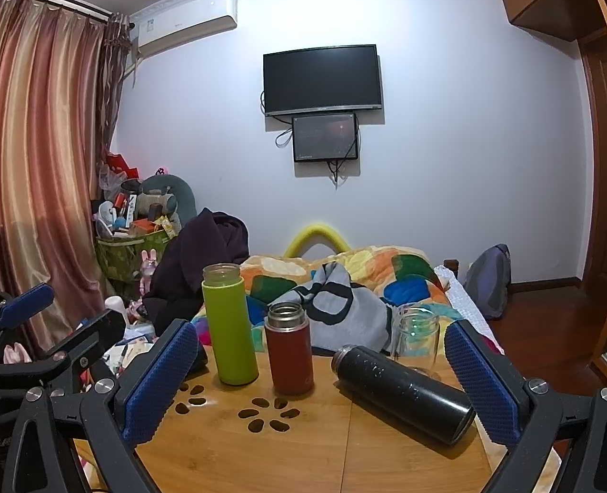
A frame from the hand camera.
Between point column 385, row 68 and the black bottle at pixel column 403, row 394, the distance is one hundred eighty-eight centimetres.
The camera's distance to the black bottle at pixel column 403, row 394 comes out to twenty-nine centimetres.
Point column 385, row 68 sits one hundred fifty-eight centimetres from the camera.
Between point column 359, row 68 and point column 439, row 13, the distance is seventy-eight centimetres.
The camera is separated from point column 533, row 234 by one hundred sixty-seven centimetres.
